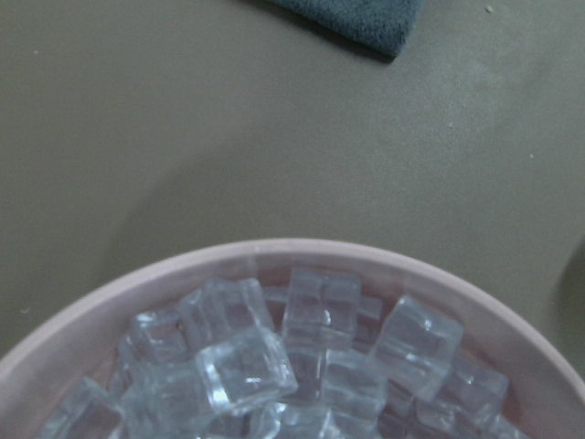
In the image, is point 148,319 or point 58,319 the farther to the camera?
point 148,319

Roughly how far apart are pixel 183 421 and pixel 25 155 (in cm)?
14.9

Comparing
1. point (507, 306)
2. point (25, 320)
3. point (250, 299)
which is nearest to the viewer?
point (250, 299)

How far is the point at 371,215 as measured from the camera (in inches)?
8.49

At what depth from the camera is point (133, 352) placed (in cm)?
14.4

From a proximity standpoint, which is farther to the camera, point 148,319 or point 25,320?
point 25,320

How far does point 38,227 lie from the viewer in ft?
0.66

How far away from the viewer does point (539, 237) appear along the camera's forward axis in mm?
223

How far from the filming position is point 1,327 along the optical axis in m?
0.20

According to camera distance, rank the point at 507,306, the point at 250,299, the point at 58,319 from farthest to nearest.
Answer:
the point at 507,306, the point at 250,299, the point at 58,319

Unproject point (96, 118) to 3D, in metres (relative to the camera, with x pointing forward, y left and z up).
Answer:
(0.207, 0.096, 0.049)

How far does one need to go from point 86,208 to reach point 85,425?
102 millimetres

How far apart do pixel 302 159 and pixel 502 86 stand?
0.380 ft

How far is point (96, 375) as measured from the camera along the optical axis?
0.14 m

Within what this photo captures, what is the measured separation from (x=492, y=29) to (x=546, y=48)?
32mm

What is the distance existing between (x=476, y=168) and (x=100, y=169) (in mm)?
191

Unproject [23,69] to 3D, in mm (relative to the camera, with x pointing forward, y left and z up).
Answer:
(205, 132, 72)

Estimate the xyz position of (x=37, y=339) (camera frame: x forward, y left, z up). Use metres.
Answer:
(0.104, 0.064, -0.030)

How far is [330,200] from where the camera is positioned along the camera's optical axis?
21.4 centimetres

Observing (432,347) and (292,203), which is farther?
(292,203)

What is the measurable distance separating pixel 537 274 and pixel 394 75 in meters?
0.13

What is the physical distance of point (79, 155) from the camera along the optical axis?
8.06 inches

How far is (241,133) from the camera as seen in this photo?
0.21 meters
